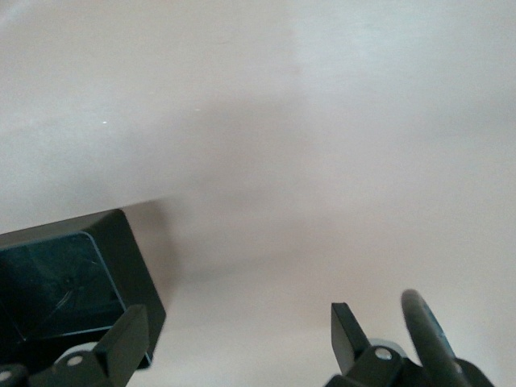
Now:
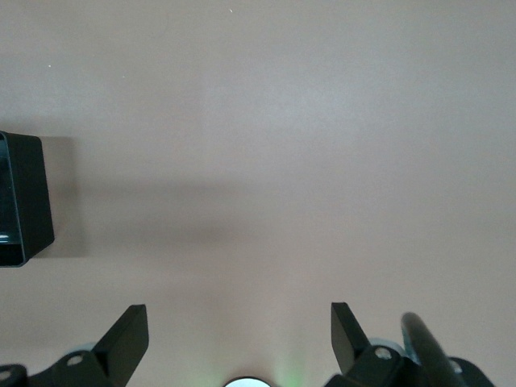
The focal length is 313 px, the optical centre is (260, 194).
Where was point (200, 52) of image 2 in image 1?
[295, 45]
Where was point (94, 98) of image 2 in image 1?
[170, 146]
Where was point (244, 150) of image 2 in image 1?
[381, 165]
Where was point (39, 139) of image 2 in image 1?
[120, 210]
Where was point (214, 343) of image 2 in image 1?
out of view
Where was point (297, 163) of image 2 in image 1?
[460, 165]
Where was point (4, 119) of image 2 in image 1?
[78, 197]
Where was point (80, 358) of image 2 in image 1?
on the gripper
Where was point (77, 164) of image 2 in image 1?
[172, 228]
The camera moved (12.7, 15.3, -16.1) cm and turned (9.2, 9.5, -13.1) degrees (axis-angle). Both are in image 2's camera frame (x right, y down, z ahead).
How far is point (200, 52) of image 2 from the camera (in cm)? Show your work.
Same point in image 1: (295, 45)
Lens distortion: small
With the camera's turn undone = (295, 45) rotated by (-9.2, -9.5, 13.1) degrees = (268, 109)
Shift in x = 268 - 200 = 68 px
Pixels from centre = 268 - 260 = 8 px
Depth = (focal length · move right - pixels from centre · move ahead) / shift = (313 · 12.7 - 8 · (-16.1)) / 68 = (3975.1 - (-128.8)) / 68 = 4103.9 / 68 = 60.4 cm
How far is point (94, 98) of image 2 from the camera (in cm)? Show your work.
Same point in image 1: (170, 146)
Lens distortion: small
With the camera's turn undone = (170, 146) rotated by (-9.2, -9.5, 13.1) degrees = (121, 169)
Shift in y = 169 - 98 = 71 px
Pixels from centre = 169 - 194 = -25 px
Depth = (focal length · move down - pixels from centre · move ahead) / shift = (313 · 15.3 - (-25) · (-16.1)) / 71 = (4788.9 - 402.5) / 71 = 4386.4 / 71 = 61.8 cm
